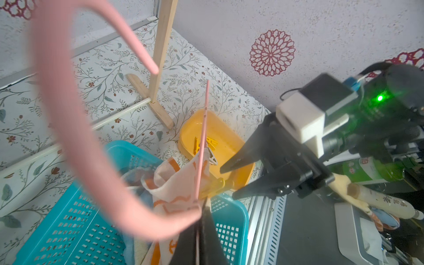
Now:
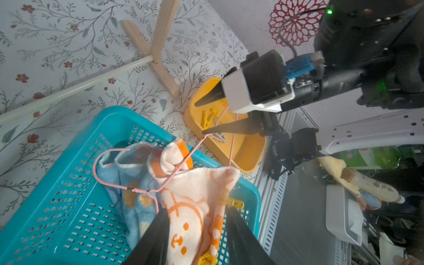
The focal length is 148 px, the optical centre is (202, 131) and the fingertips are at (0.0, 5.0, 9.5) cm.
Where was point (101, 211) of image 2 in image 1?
[104, 231]
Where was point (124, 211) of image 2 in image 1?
[123, 231]
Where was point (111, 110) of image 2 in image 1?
[113, 143]
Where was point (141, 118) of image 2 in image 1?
[137, 148]
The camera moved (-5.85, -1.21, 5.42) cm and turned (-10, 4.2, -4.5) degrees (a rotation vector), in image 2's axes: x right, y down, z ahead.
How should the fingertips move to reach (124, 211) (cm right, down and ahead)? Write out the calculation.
Match in image 1: (123, 231)
Lens distortion: small, but non-square pixels can throw off triangulation
Estimated depth: about 26.0 cm
Right of the camera: about -13.5 cm
Down from the camera: about 13.3 cm
Offset = (right, down, depth) - fingertips = (-13.5, 13.3, 26.0) - (0.0, 5.0, 9.5) = (-13.5, 8.3, 16.5) cm
Would the fingertips close on that exact spot? no
